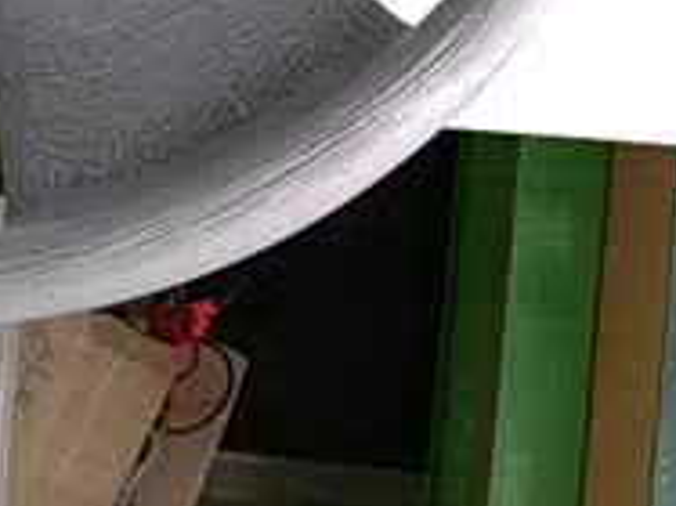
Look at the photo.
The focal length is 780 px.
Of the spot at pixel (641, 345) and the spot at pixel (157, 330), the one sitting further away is the spot at pixel (157, 330).
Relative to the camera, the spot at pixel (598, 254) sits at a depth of 514 mm.
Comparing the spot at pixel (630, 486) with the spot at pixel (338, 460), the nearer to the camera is the spot at pixel (630, 486).
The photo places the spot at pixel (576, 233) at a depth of 517 mm.
